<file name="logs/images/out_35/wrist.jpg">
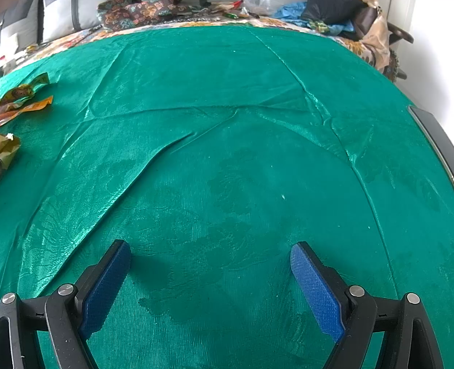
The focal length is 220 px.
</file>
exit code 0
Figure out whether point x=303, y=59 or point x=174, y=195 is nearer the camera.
Point x=174, y=195.
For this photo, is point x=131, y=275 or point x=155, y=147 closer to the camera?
Point x=131, y=275.
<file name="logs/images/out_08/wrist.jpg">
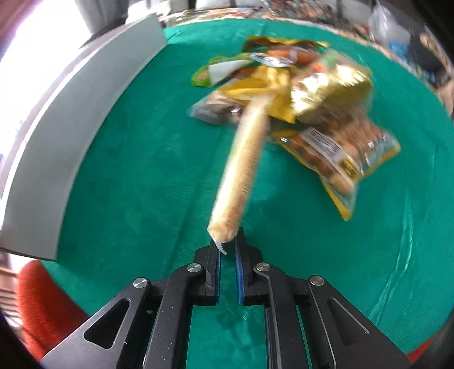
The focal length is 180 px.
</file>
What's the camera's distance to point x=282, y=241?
13.8 centimetres.
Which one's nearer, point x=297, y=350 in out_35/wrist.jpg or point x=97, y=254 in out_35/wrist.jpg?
Point x=297, y=350 in out_35/wrist.jpg.
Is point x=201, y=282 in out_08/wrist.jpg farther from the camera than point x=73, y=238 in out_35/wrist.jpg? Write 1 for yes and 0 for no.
0
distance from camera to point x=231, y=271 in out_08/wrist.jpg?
13.2 centimetres.
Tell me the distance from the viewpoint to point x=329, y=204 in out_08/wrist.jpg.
14.2 centimetres.
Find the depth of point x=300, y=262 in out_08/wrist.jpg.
12.9 centimetres.
